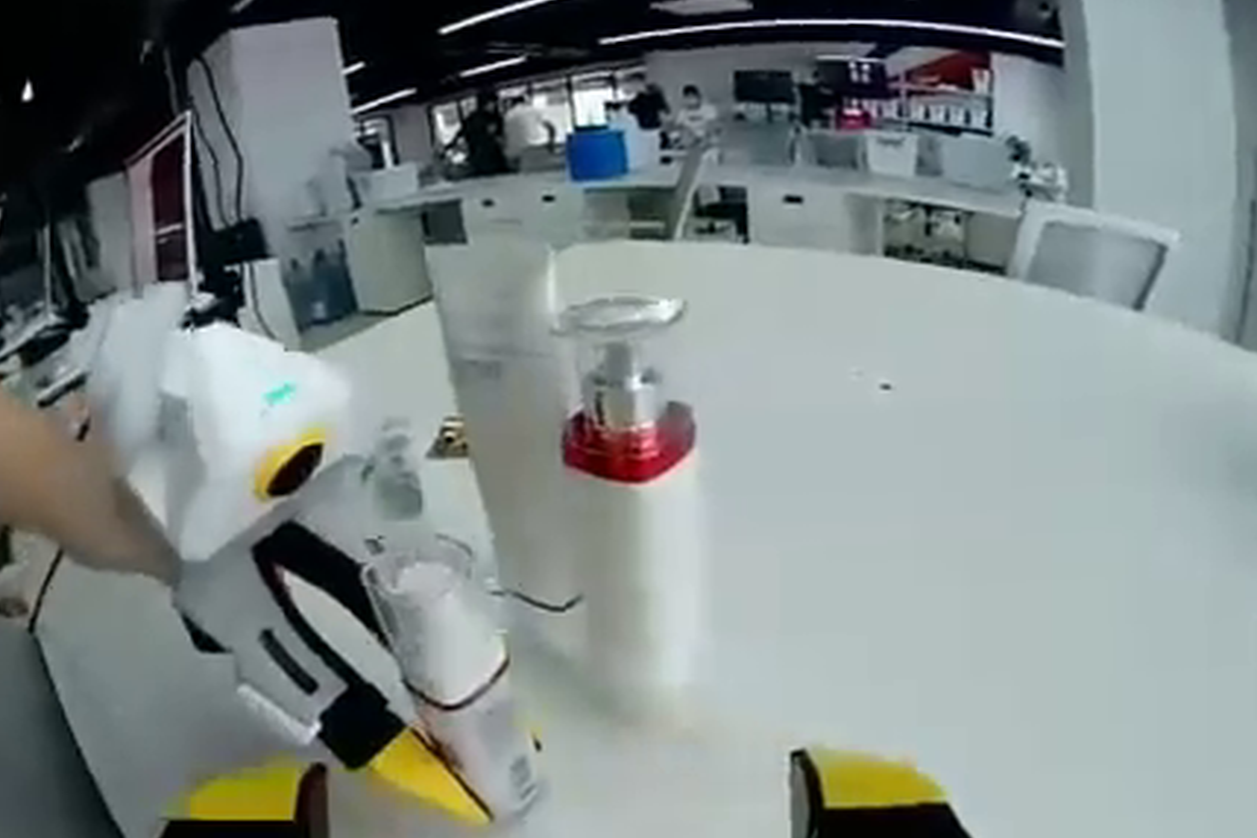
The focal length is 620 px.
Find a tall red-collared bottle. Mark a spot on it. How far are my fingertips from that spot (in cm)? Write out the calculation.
Where the fingertips would meet: pixel (609, 743), depth ≈ 12.8 cm
Tall red-collared bottle: pixel (634, 505), depth ≈ 19.5 cm
Ahead = object depth − fingertip depth = 19.5 − 12.8 = 6.7 cm
Right of the fingertips ≈ 1.3 cm
Down from the fingertips ≈ -5.1 cm
Distance = √(ahead² + right² + down²) = √(6.7² + 1.3² + (-5.1)²) = 8.5 cm
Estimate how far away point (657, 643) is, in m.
0.232
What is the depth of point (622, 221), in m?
2.742
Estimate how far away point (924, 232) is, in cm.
371.8
